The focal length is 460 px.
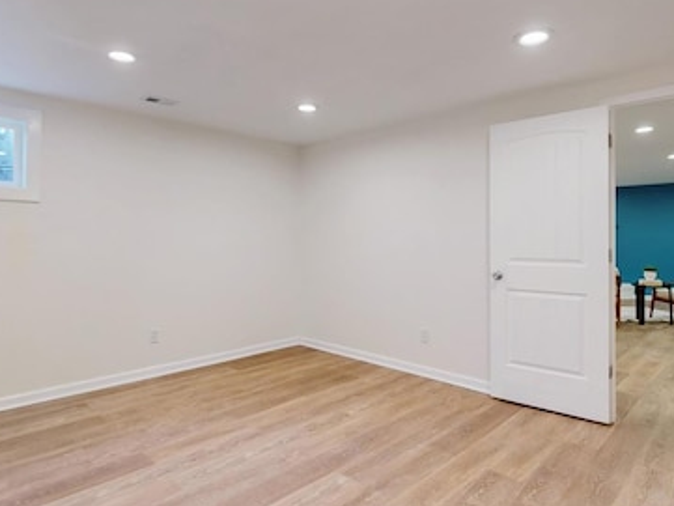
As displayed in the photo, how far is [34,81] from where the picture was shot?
303cm

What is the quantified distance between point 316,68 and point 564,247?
2049 millimetres

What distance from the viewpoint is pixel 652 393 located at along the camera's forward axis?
3.68 m

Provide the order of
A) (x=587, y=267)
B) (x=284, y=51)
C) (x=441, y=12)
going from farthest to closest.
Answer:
1. (x=587, y=267)
2. (x=284, y=51)
3. (x=441, y=12)

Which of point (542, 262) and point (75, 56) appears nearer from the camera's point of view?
point (75, 56)

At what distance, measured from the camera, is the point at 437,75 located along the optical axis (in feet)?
9.82

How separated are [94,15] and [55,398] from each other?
2723 millimetres

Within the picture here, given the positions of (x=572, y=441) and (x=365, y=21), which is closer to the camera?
(x=365, y=21)

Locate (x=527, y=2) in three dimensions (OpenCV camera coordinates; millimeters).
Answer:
(859, -1132, 2060)

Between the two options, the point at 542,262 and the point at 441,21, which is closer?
the point at 441,21

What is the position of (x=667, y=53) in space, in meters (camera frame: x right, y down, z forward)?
(1.89, -1.15, 2.64)

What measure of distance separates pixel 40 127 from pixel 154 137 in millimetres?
861

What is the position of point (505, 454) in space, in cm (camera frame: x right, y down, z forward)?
(94, 112, 265)

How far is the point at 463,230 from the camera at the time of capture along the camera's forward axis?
3.80 metres

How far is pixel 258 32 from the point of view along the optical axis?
7.70ft

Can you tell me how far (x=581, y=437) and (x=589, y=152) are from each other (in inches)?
71.1

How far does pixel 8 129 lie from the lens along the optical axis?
331 centimetres

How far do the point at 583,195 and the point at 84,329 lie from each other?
3784 mm

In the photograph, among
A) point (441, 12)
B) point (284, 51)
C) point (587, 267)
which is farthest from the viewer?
point (587, 267)

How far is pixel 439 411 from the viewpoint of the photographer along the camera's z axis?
129 inches

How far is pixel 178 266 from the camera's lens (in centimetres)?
418

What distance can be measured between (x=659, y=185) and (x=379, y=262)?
296 inches

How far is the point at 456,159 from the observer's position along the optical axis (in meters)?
3.83
